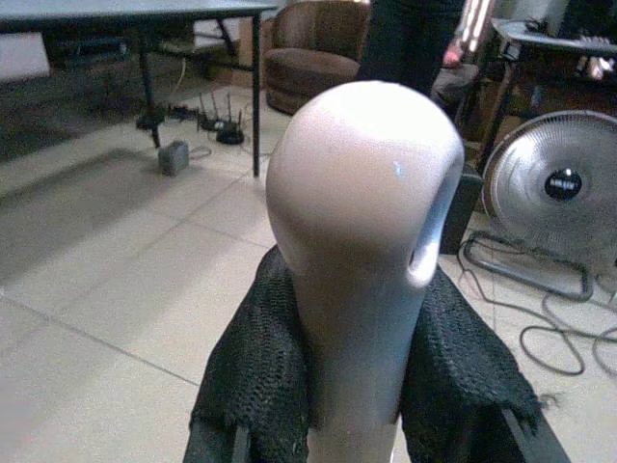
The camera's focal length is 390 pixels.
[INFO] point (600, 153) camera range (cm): 103
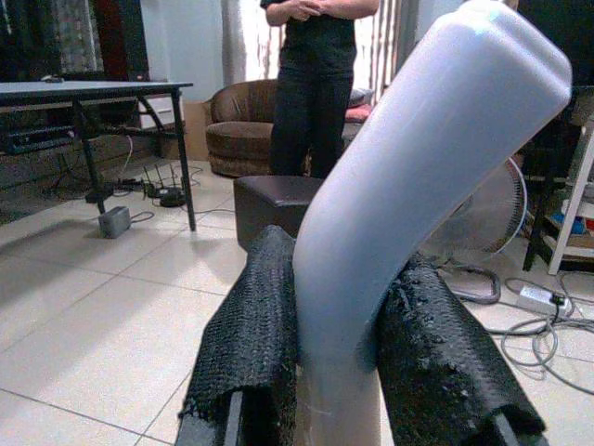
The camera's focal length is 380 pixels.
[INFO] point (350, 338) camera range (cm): 7
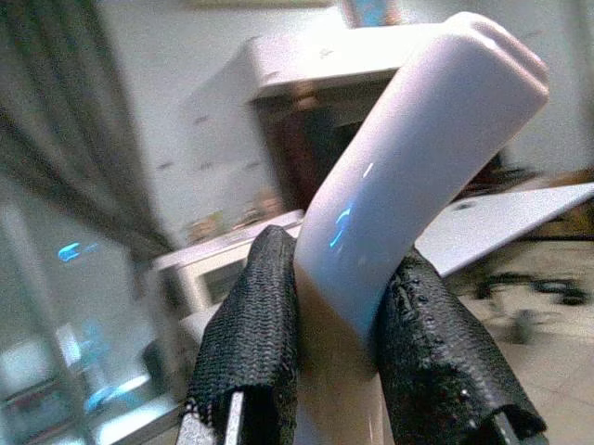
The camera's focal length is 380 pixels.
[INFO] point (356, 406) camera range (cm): 8
